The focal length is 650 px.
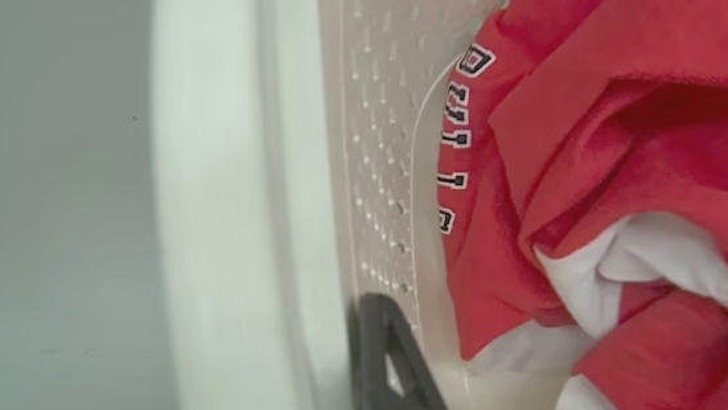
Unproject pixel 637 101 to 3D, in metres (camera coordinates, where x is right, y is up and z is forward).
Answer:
(0.063, 0.023, 0.157)

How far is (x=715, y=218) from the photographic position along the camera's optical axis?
148 mm

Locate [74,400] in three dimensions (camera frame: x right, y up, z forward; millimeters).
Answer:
(-143, -96, 302)

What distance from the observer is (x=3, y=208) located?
0.328 metres

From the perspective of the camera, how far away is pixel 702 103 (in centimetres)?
15.8

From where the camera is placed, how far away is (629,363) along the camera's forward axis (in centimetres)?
15.3

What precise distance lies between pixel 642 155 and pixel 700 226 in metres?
0.021

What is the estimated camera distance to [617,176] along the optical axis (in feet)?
0.526

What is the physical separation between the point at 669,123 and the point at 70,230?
10.92 inches

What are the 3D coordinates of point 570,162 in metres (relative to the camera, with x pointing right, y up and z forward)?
(0.048, 0.010, 0.157)

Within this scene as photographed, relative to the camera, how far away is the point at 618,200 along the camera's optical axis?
0.156 m

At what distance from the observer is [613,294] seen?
0.541ft

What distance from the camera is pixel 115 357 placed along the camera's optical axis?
0.971 ft

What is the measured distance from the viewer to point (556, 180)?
159mm
